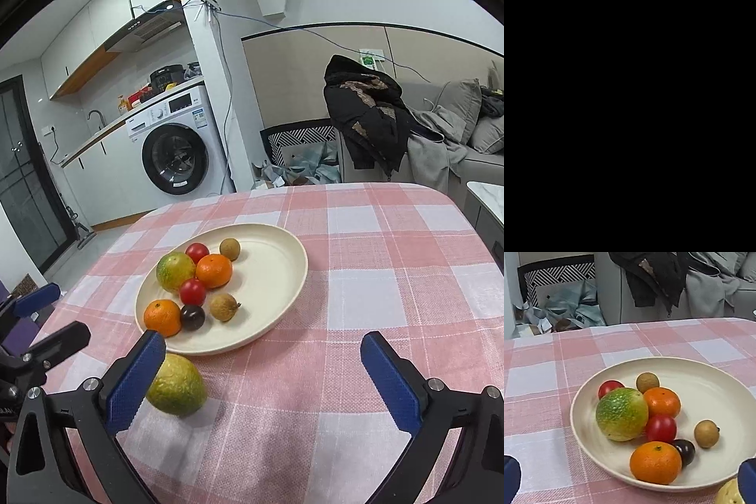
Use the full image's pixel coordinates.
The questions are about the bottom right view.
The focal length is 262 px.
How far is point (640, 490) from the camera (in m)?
0.21
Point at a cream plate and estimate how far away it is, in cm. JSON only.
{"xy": [725, 409], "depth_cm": 28.5}
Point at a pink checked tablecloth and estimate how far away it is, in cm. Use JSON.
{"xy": [534, 397], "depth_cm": 31.3}
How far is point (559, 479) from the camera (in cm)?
21.4
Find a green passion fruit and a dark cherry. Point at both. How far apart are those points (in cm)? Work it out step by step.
Green passion fruit: pixel (622, 415), depth ≈ 22.1 cm
Dark cherry: pixel (683, 452), depth ≈ 21.2 cm
Offset across the image ≈ 6.1 cm
Depth offset = 22.1 − 21.2 = 0.9 cm
Distance = √(offset across the image² + depth offset²) = √(6.1² + 0.9²) = 6.2 cm
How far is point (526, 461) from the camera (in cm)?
22.8
